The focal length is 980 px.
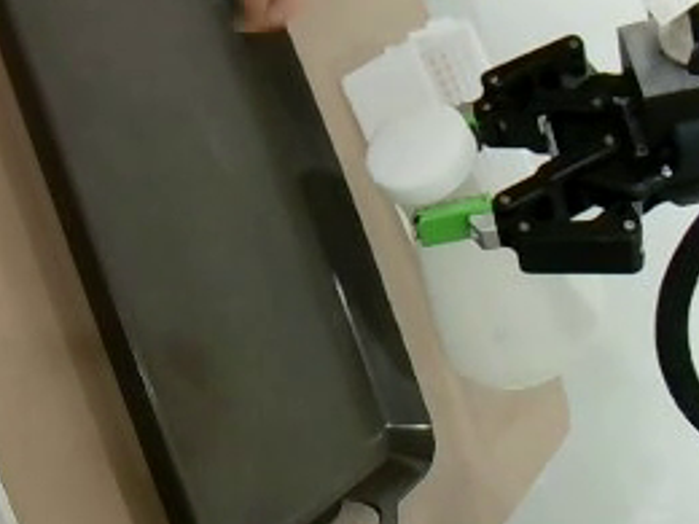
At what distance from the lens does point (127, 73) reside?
52.9cm

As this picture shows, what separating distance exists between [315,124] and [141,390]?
288mm

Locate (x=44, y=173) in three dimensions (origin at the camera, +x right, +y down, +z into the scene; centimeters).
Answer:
(-14.4, -4.4, 44.8)

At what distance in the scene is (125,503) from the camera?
1.402 feet

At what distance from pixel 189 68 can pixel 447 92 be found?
16.55 inches

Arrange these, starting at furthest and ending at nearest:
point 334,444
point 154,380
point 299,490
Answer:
point 334,444 > point 299,490 > point 154,380

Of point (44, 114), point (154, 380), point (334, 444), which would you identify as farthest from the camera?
point (334, 444)

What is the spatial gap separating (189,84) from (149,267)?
145 millimetres

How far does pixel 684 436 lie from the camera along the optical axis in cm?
168.9

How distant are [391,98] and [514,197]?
0.375 meters

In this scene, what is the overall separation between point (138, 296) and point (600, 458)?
1.447 m

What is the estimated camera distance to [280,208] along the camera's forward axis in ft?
2.082

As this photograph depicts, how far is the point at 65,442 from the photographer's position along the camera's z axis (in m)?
0.408

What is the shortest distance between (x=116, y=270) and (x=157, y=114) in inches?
4.60

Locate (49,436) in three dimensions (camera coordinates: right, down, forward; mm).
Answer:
(-128, 75, 401)

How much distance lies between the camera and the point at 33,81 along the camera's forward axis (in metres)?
0.433

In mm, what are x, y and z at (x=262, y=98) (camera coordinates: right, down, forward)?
(-58, -113, 662)

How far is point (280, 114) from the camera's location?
26.39 inches

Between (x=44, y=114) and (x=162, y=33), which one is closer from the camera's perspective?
(x=44, y=114)

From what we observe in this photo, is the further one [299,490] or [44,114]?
[299,490]

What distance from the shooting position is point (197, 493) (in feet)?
1.547

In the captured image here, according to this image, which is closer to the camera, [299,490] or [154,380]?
[154,380]

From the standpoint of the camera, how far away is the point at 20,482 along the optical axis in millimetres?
376
